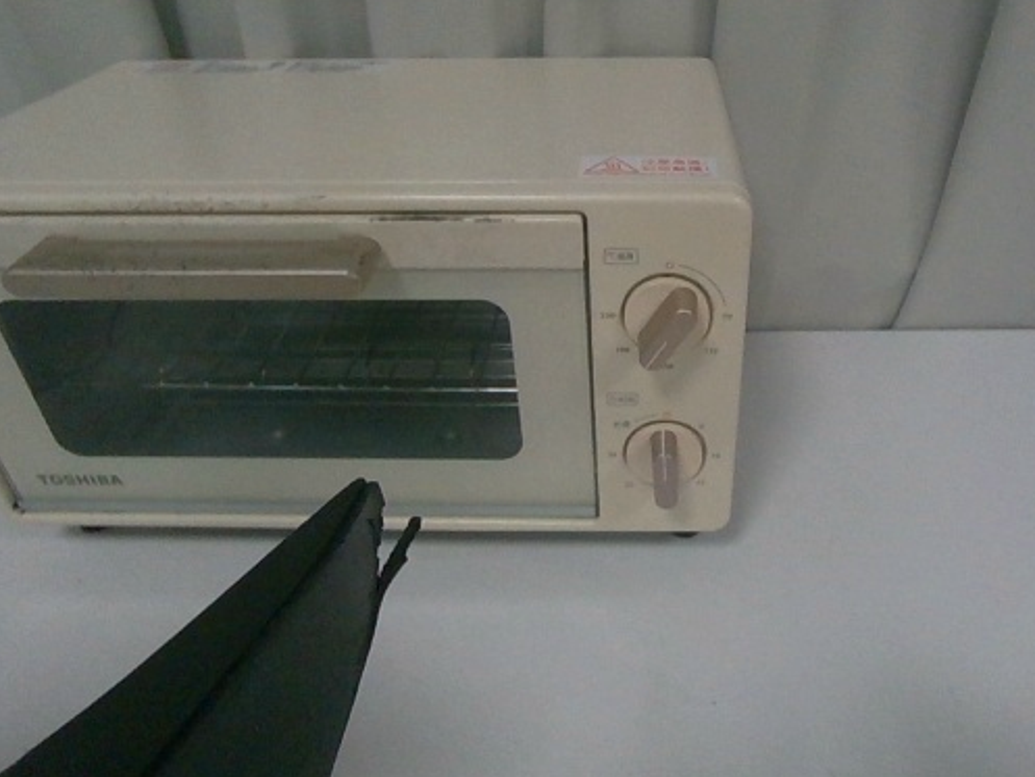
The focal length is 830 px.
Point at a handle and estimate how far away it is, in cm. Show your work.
Pixel: (63, 267)
Edges: (11, 267), (369, 267)
Size in pixels = 369 − 11 = 358 px
Actual size ≈ 13.7 cm
Depth = focal length × actual size ÷ size in pixels = 830 × 13.7 ÷ 358 = 31.8 cm
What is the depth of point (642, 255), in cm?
31.9
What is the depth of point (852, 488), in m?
0.47
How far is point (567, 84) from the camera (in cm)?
43.4
